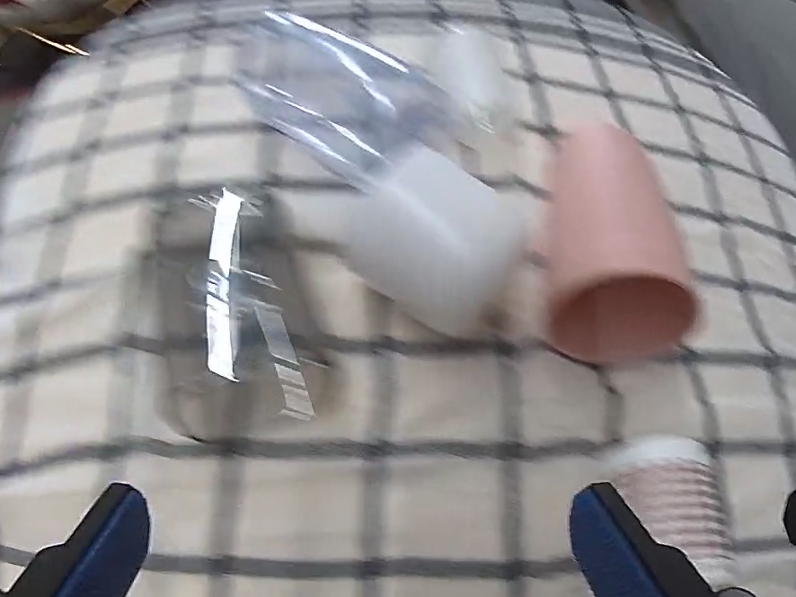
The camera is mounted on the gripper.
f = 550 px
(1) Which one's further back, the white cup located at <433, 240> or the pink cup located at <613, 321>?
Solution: The pink cup.
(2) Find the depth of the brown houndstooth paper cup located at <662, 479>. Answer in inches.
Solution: 6.9 inches.
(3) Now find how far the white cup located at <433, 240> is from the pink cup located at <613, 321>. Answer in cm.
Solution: 10.2 centimetres.
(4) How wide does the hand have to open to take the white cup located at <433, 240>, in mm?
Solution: 67 millimetres.
